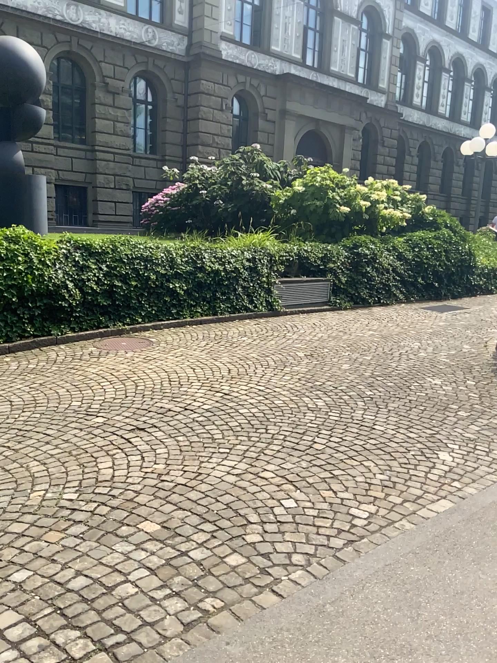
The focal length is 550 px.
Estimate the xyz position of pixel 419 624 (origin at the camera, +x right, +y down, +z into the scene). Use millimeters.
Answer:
(663, 1157, 2125)

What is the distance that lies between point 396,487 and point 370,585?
1.13 metres

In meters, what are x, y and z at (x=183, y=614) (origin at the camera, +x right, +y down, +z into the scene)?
(-0.24, 1.11, 2.11)

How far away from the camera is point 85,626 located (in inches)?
79.1

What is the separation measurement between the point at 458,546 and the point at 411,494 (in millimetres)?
594

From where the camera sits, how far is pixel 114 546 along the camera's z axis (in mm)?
2564

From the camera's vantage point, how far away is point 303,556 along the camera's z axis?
2.57 m

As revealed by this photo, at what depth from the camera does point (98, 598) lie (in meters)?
2.18

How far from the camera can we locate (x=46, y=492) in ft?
10.4

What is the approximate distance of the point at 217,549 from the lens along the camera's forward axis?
2582 millimetres

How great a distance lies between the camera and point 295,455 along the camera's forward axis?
3811 millimetres

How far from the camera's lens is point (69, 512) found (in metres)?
2.90

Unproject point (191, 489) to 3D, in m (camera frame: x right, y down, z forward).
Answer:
(-0.33, 0.96, 3.20)

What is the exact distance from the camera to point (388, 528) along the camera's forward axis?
2.89 m

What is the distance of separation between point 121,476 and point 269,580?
1.36 m
